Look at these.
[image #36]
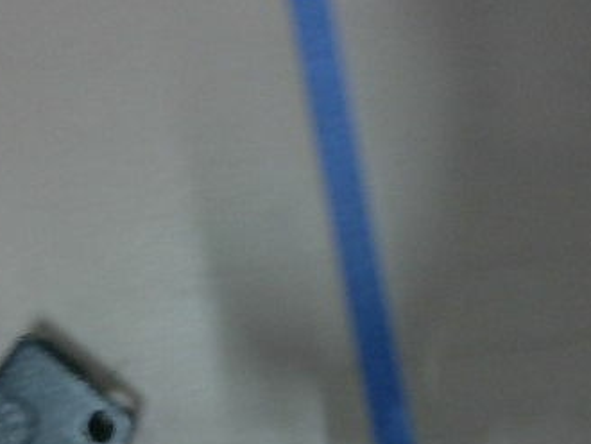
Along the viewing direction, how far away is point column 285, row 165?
207 mm.
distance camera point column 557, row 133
199 mm.
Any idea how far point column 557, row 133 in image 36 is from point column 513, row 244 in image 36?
28 mm.
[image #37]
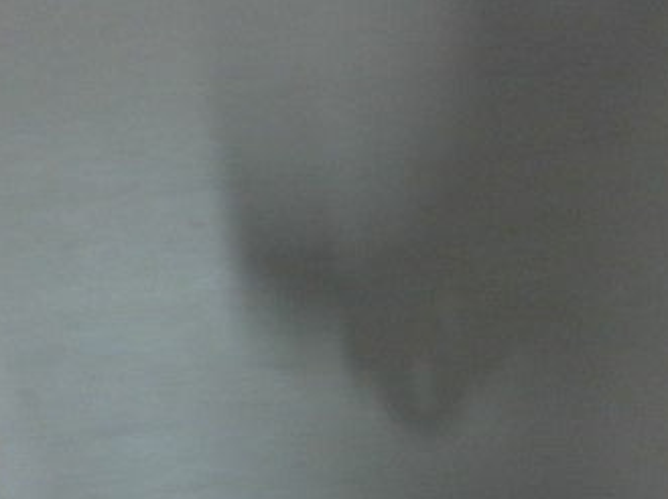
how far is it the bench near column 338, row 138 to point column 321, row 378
63 mm.
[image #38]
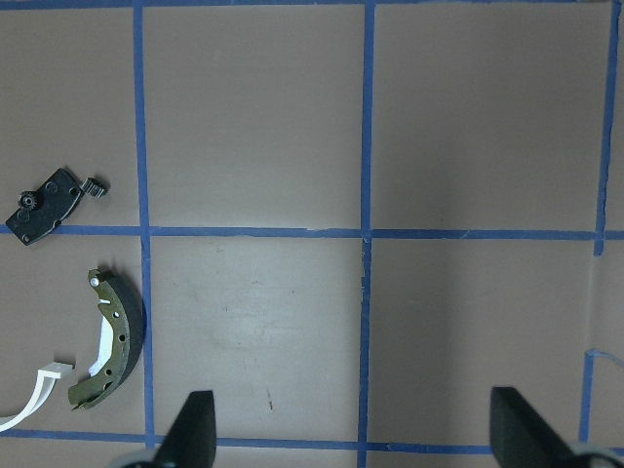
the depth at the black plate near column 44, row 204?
475 mm.
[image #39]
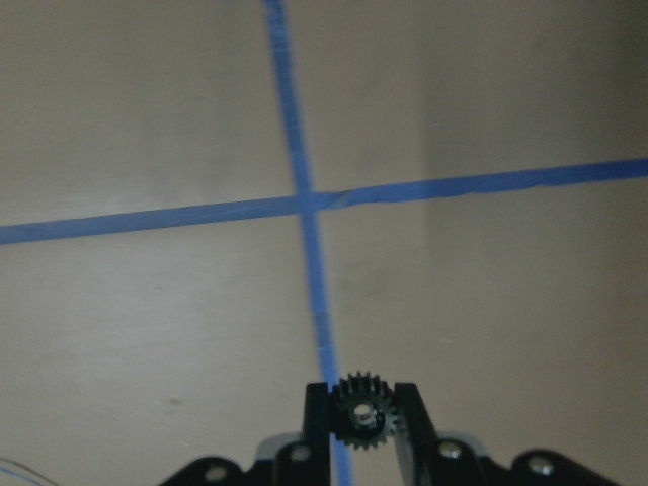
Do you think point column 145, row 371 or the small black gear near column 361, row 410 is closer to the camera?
The small black gear near column 361, row 410.
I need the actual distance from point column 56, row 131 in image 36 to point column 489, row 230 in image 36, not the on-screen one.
110 mm.
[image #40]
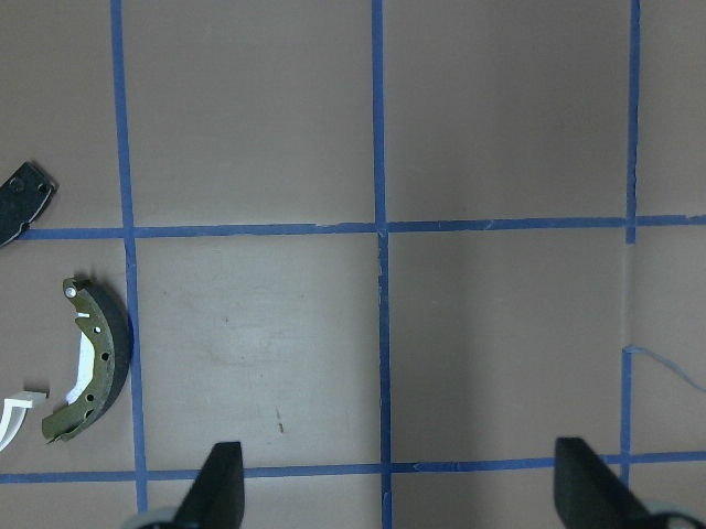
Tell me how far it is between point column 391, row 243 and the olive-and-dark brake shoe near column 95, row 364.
293 mm.
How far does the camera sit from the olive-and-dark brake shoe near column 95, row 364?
469 mm.
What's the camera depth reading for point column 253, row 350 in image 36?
213 mm.
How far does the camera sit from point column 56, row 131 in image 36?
212 mm.
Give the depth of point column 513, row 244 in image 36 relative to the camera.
203 mm.
